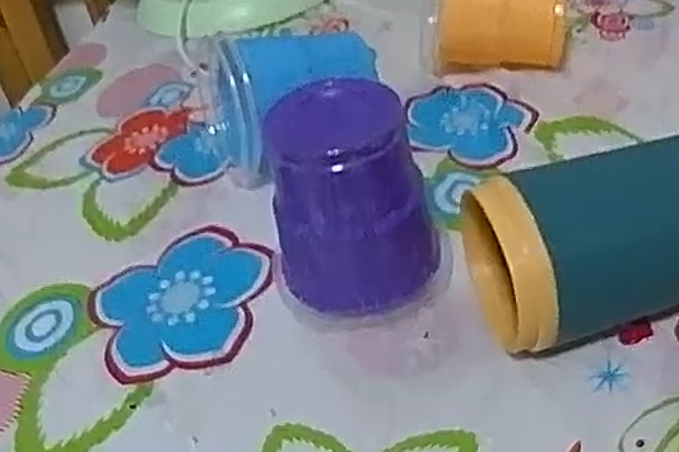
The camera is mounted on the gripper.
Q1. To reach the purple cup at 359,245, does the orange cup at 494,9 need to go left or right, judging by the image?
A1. Left.

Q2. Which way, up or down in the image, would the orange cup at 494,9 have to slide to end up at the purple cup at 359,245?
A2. Down.

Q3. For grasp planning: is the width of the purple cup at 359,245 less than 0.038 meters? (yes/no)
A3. No.

